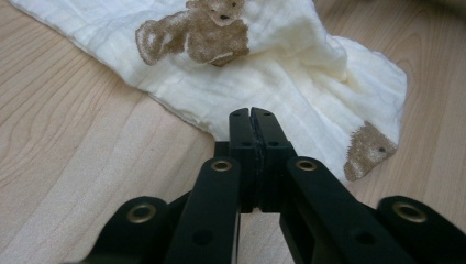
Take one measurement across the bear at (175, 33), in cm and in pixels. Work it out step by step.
Actual size ≈ 5.7 cm
Opposite edges: (135, 33), (246, 33)
Size in pixels = 246 - 135 = 111 px
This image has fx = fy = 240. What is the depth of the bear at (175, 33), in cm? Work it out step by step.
Distance = focal length · actual size / size in pixels = 240 · 5.7 / 111 = 12.3 cm
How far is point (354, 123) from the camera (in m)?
0.125
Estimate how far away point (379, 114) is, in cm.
13.4
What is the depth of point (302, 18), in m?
0.117
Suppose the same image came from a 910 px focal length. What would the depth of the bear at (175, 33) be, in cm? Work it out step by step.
Distance = focal length · actual size / size in pixels = 910 · 5.7 / 111 = 46.7 cm
